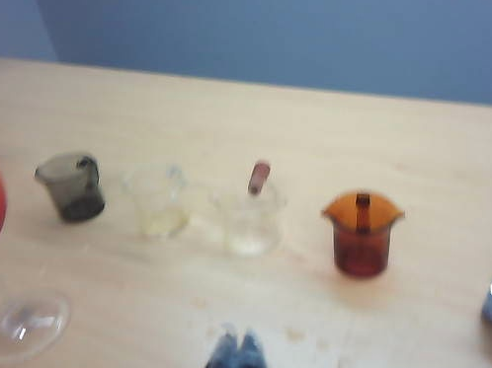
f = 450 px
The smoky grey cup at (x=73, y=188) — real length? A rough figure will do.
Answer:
Around 80mm.
